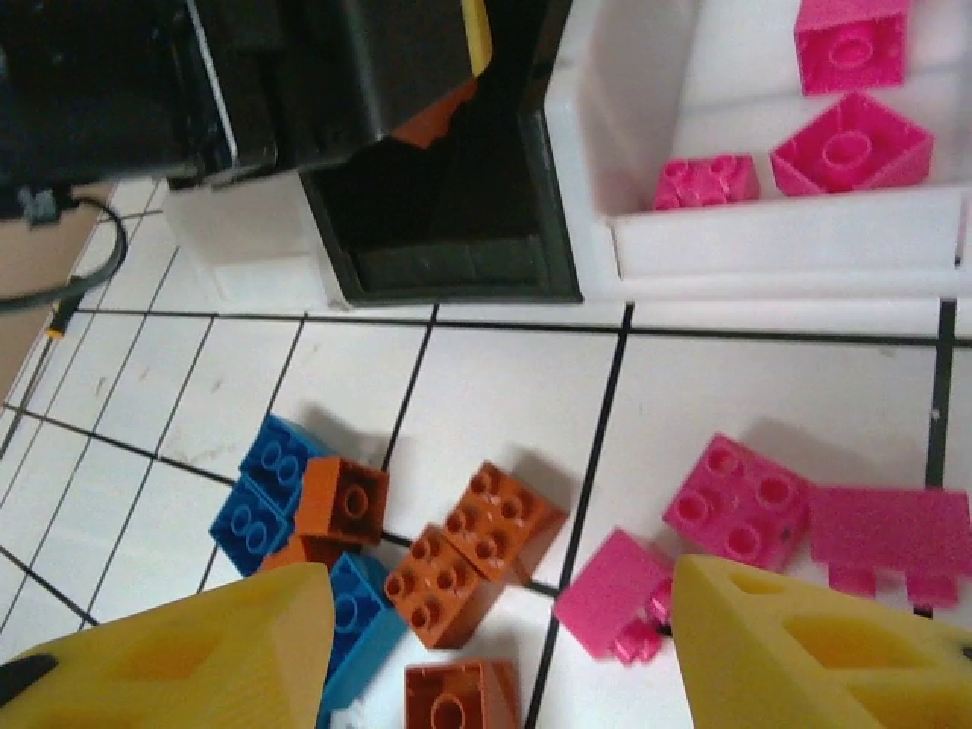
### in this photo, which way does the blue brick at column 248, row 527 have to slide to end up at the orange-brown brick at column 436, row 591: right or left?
Right

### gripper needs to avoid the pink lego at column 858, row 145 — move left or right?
Left

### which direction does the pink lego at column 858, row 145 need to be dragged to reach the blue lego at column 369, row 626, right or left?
Left

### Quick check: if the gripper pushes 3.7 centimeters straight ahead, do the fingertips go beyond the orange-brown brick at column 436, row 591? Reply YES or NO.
NO

